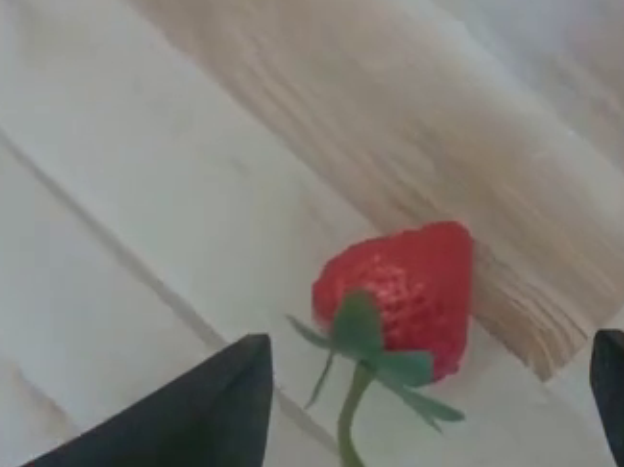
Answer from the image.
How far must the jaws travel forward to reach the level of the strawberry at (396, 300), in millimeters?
7
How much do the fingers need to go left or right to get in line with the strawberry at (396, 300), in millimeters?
left by 7
